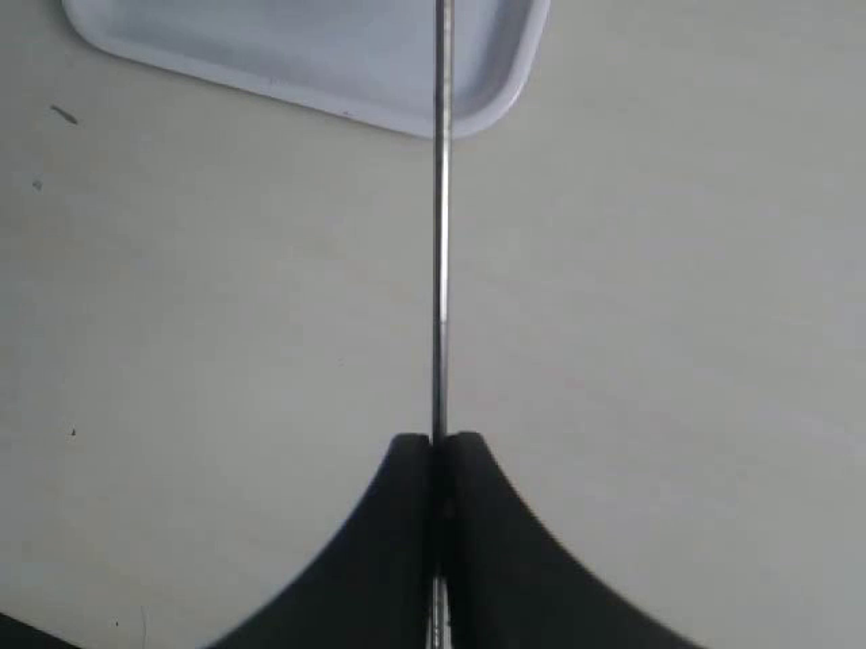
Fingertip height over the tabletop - 13.9 cm.
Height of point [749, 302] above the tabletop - 0.0 cm.
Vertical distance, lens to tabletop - 25.7 cm.
